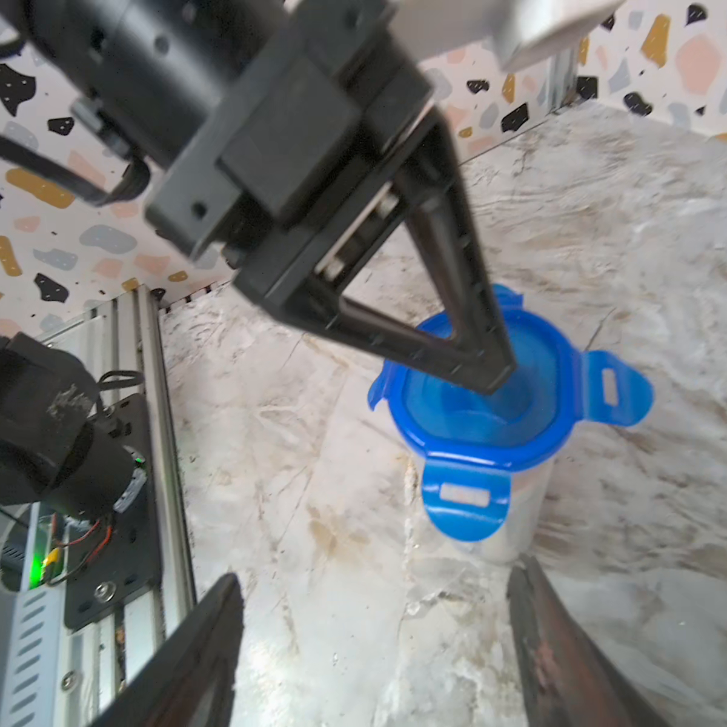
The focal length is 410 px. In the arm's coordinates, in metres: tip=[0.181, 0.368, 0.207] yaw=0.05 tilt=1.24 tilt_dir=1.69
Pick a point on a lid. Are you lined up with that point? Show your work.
Lid: pixel (464, 431)
Where the gripper would land if lowered vertically: (451, 705)
Offset right in the image ≈ 0.026 m
Offset up in the image ≈ 0.068 m
Image right, in the arm's axes = (cos(yaw), sin(yaw)) = (cos(0.05), sin(0.05)) = (0.999, 0.050)
Image up, in the arm's axes = (-sin(yaw), cos(yaw)) = (-0.050, 0.999)
Move = offset right × image right + offset up × image up = 0.026 × (0.999, 0.050) + 0.068 × (-0.050, 0.999) = (0.023, 0.069) m
Goal = tip + move = (0.181, 0.368) + (0.023, 0.069) = (0.204, 0.437) m
Distance to move = √(0.023² + 0.069²) = 0.073 m
Lined up (within 0.02 m)? 0.073 ≥ 0.02, so no
